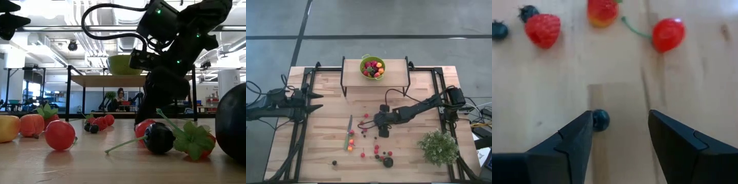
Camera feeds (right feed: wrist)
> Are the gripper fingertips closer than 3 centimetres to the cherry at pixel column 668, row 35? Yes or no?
No
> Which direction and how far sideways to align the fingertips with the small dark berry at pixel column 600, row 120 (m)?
Left by 0.016 metres
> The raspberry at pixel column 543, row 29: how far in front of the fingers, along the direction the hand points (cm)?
2.6 centimetres
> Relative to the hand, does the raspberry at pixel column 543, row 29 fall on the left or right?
Left
